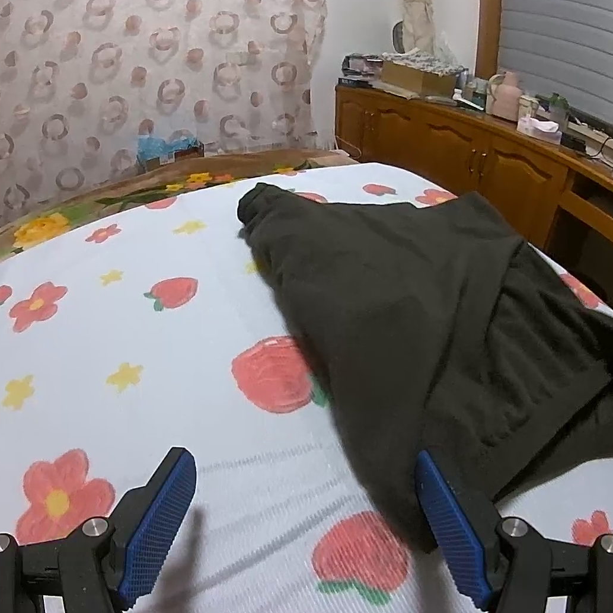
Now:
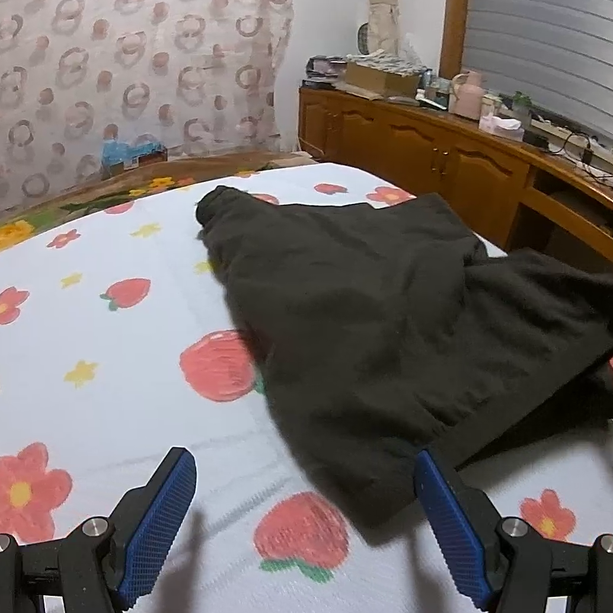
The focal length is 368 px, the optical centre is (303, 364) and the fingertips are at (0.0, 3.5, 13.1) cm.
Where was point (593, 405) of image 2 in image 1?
out of view
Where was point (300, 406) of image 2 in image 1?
[356, 419]
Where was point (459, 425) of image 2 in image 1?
[502, 444]
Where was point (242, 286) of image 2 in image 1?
[294, 289]
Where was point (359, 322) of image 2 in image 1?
[410, 327]
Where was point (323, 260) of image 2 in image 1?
[372, 261]
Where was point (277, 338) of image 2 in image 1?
[331, 345]
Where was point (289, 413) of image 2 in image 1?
[347, 426]
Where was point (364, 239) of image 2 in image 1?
[411, 240]
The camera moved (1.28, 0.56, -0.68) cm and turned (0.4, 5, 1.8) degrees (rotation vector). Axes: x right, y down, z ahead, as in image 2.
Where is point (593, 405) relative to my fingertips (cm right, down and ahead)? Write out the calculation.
Same point in image 1: out of view, so can't triangulate
Depth: about 15.6 cm
Right of the camera: about 16.1 cm
Down from the camera: about 2.3 cm
From the fingertips = (right, down, depth) - fingertips = (16.1, 2.3, 15.6) - (0.0, 3.5, 13.1) = (16.1, -1.2, 2.5) cm
Would closing now pinch that exact spot? no
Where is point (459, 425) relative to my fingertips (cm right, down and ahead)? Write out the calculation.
Same point in image 1: (502, 444)
Lens distortion: too large to triangulate
Depth: about 13.8 cm
Right of the camera: about 6.3 cm
Down from the camera: about 2.5 cm
From the fingertips = (right, down, depth) - fingertips = (6.3, 2.5, 13.8) - (0.0, 3.5, 13.1) = (6.3, -1.0, 0.7) cm
Would closing now pinch that exact spot? no
